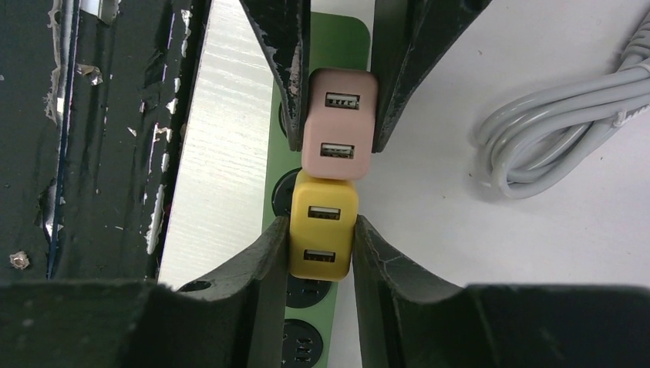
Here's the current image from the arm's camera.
(1) what is distance of the point at (223,83) to the camera
Options: 19.1 centimetres | 33.2 centimetres
Solution: 19.1 centimetres
(2) Estimate the distance between the camera and the point at (21,52).
Options: 8.2 centimetres | 27.0 centimetres | 18.1 centimetres | 12.2 centimetres
Solution: 18.1 centimetres
(3) What's the camera's distance to the point at (634,200)?
Options: 20.9 centimetres | 9.6 centimetres
Solution: 20.9 centimetres
